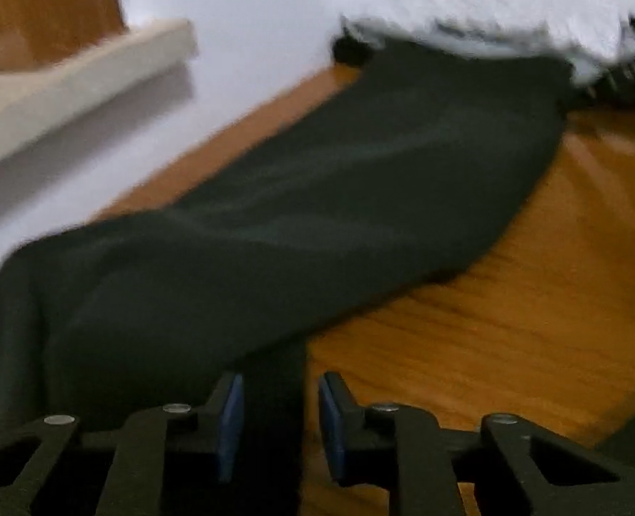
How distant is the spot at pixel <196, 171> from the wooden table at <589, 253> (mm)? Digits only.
279
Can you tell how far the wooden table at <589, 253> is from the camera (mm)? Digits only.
276
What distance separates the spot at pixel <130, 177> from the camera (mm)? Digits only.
374
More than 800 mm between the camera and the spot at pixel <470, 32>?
no
